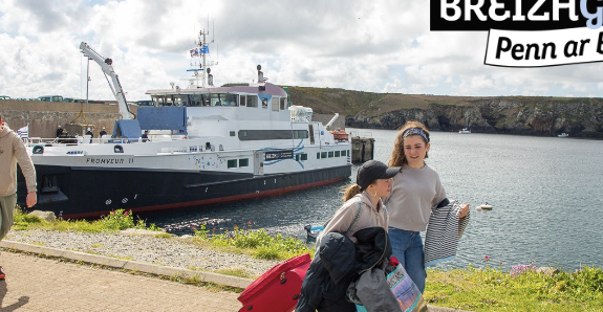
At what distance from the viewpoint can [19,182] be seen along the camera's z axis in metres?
20.1

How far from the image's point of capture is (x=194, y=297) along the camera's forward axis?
5.61 meters

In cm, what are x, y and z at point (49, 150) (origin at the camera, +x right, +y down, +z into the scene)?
(-957, -22, 2004)

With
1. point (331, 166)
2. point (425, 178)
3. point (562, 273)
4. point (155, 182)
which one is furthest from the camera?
point (331, 166)

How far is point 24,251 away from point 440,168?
155ft

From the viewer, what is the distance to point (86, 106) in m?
48.7

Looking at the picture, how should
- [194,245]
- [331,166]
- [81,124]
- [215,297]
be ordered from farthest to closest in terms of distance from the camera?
[81,124] → [331,166] → [194,245] → [215,297]

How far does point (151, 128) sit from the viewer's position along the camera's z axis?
25.1 metres

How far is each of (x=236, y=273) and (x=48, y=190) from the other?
15.7 m

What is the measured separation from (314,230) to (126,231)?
27.3 feet

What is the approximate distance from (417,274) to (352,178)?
42.0m

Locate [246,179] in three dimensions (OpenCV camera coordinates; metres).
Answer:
(-2.75, 1.19, 26.66)

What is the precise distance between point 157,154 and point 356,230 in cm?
1961

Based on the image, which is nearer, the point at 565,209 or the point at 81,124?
the point at 565,209

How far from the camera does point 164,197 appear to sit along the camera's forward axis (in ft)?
73.7

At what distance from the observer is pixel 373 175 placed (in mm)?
3611

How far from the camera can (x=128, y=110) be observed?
27501 mm

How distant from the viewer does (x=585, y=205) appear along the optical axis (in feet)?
101

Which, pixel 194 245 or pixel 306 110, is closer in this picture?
pixel 194 245

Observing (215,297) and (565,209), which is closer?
(215,297)

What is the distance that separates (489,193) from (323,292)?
110 feet

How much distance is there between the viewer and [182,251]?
8.70 meters

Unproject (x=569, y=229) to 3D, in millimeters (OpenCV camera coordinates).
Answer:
(11668, 3219, 23277)
